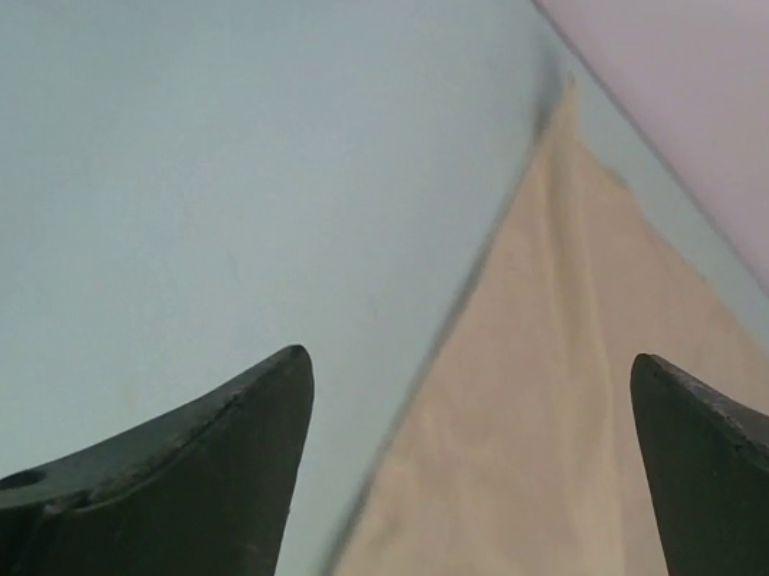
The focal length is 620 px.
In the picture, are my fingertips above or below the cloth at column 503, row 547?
above
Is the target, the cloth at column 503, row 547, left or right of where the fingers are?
right
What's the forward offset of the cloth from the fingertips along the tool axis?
roughly 0.044 m
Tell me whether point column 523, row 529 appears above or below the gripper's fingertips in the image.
below
